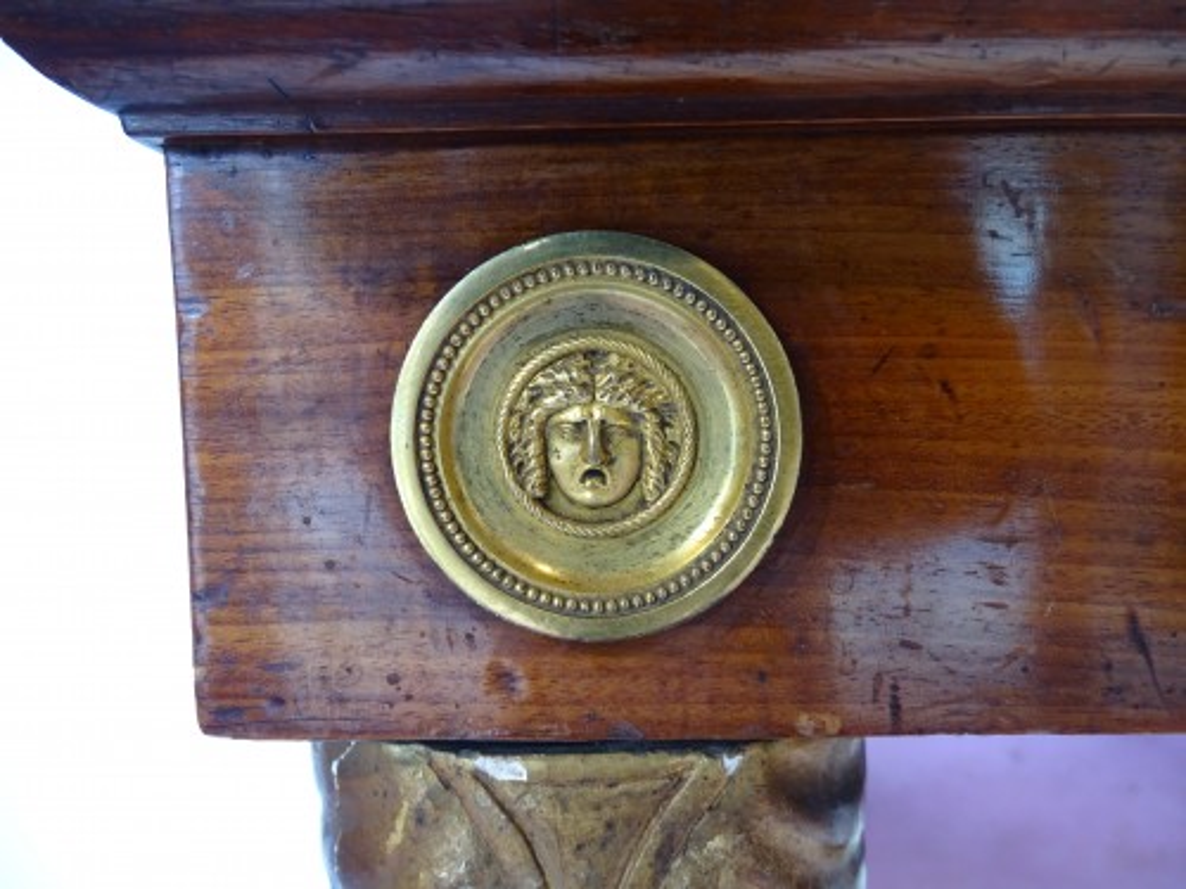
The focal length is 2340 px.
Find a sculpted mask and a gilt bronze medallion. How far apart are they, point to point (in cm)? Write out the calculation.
Sculpted mask: pixel (598, 435), depth ≈ 42.3 cm
Gilt bronze medallion: pixel (596, 437), depth ≈ 42.2 cm
Offset in the image plane ≈ 0.1 cm
Depth offset = 42.3 - 42.2 = 0.1 cm
Straight-line distance = √(offset in the image plane² + depth offset²) = √(0.1² + 0.1²) = 0.1 cm
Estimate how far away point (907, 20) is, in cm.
37.8
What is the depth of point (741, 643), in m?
0.434
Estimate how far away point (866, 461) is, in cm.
42.7
